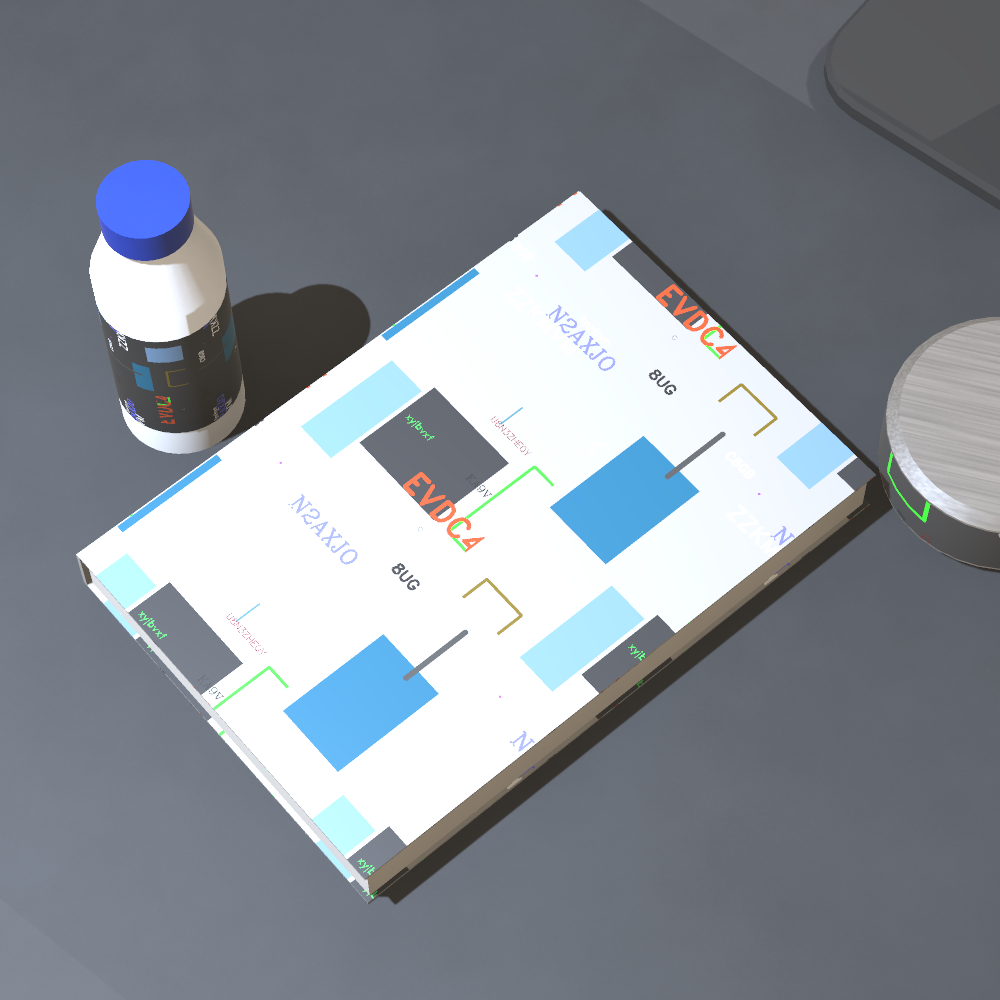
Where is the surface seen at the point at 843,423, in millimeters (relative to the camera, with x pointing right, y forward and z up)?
(121, 1067, 27)

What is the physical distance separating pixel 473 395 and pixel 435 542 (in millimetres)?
59

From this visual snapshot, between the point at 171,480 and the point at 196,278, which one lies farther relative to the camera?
the point at 171,480

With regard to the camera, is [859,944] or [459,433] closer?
[859,944]

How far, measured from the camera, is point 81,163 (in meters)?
1.122

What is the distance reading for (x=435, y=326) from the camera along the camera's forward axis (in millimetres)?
1062

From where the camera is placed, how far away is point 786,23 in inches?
45.27

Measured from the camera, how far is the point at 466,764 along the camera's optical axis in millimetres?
983

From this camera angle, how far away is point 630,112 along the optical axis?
1.131m

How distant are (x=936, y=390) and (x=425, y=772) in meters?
0.220

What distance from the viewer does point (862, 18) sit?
1138 mm

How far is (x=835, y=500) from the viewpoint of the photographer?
102.8 cm

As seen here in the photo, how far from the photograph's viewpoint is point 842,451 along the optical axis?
3.401 feet

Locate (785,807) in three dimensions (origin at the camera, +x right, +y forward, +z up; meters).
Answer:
(0.094, 0.999, -0.101)

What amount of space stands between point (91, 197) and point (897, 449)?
1.028ft

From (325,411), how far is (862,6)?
269mm
